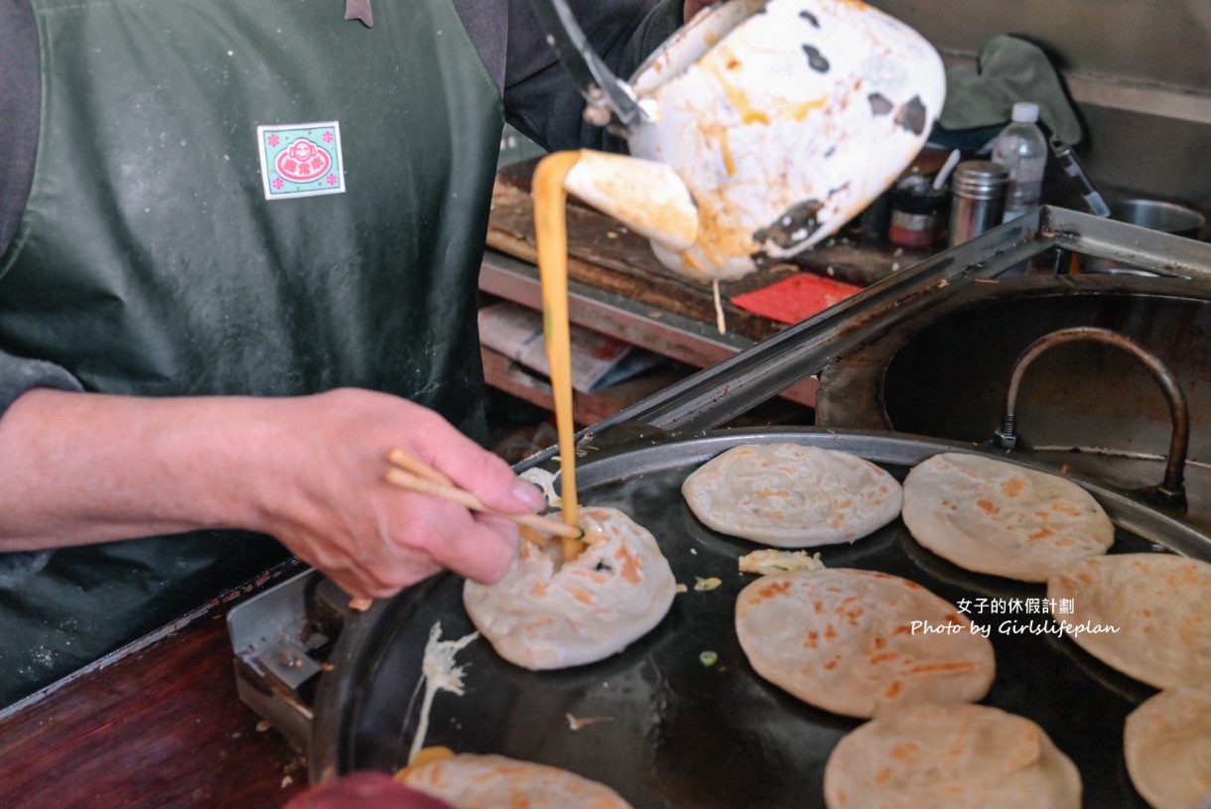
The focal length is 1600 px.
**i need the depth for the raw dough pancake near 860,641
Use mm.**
About 885 millimetres.

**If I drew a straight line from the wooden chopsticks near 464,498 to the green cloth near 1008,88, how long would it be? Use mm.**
About 1008 millimetres.

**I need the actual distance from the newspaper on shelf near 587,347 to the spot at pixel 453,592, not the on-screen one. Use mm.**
About 697 millimetres.

